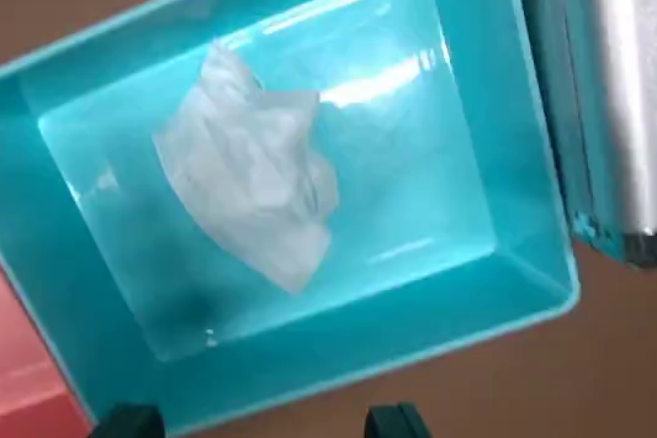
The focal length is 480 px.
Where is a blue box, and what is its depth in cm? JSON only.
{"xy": [391, 334], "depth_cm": 32.7}
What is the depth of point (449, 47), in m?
0.327
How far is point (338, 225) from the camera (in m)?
0.370
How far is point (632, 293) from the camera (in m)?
0.385
